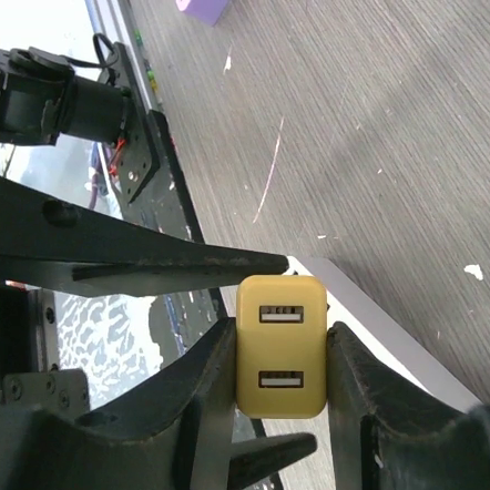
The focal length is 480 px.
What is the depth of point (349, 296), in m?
0.268
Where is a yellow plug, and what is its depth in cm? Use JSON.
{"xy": [281, 299], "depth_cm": 13.1}
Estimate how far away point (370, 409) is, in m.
0.077
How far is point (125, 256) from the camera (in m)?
0.131
